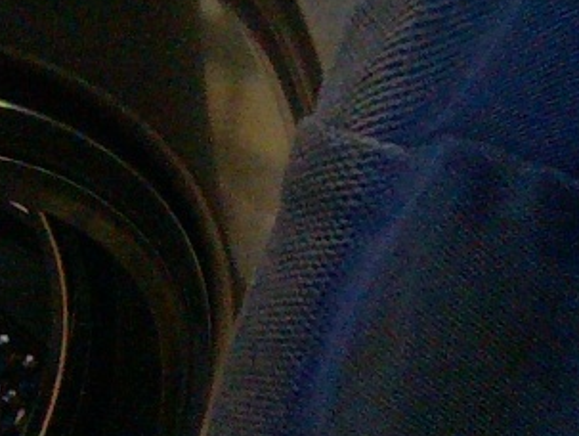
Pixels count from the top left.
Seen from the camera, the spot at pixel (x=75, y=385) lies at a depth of 15.6 inches.
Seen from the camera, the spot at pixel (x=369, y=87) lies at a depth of 3.4 inches.
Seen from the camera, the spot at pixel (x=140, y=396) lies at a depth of 15.4 inches.
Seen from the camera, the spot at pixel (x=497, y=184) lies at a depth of 4.2 inches.
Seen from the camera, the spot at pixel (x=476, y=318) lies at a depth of 4.3 inches.
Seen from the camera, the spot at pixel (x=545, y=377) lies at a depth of 4.2 inches.
